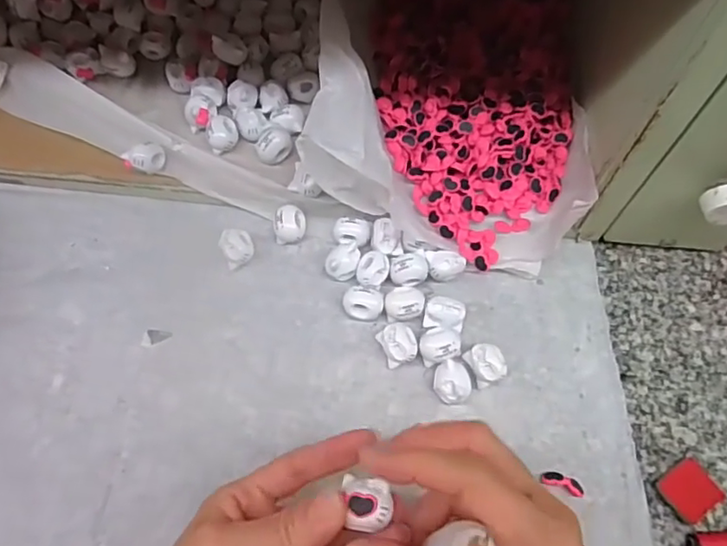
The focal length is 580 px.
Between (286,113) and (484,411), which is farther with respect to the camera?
(286,113)

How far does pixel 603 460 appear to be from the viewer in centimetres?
34.5

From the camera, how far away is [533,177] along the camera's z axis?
40.0cm

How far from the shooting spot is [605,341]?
0.38 m

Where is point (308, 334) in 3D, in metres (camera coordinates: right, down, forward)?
(-0.036, 0.040, 0.374)

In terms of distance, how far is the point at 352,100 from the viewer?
13.76 inches

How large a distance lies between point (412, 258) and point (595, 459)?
16.4 cm

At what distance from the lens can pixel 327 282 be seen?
0.39 meters

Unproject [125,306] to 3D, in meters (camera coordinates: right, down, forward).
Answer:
(-0.156, 0.022, 0.377)

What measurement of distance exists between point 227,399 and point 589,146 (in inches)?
11.30

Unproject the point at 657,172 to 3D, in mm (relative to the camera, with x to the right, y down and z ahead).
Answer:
(176, -60, 346)

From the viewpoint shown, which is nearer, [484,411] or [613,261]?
[484,411]

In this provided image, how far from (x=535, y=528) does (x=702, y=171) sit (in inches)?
9.68

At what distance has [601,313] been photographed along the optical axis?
386mm

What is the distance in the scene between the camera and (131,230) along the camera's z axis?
40.5 centimetres

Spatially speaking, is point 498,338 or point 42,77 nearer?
point 498,338

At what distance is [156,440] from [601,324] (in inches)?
11.40

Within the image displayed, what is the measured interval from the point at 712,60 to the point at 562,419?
0.21 metres

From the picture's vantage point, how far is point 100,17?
45.0 cm

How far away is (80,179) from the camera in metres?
0.41

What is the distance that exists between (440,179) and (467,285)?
0.245 ft
